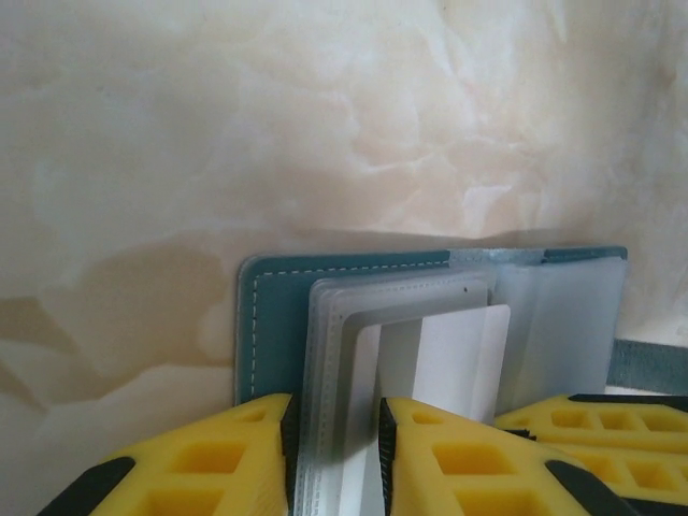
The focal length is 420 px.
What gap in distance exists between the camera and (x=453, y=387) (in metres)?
0.110

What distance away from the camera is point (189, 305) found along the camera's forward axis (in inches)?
3.22

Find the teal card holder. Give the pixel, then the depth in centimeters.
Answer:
(274, 312), 8.9 centimeters

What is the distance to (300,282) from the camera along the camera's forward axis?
9.1 cm

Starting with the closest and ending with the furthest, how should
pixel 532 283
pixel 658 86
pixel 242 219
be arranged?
pixel 242 219 → pixel 532 283 → pixel 658 86

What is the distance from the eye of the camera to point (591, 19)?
13.7 cm

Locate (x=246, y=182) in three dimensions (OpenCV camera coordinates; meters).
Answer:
(-0.018, -0.016, 0.083)

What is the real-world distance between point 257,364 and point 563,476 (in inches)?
2.30

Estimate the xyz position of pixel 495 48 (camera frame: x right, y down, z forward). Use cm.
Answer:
(4.3, -5.8, 11.5)

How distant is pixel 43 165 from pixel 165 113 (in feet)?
0.068

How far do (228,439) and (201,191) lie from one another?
0.145ft

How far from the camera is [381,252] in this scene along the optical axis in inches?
4.15

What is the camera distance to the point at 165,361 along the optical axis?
0.081m

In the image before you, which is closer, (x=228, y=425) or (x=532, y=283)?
(x=228, y=425)

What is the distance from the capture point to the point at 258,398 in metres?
0.086

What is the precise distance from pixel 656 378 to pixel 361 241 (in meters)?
0.163

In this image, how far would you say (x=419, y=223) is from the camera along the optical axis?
0.111 m
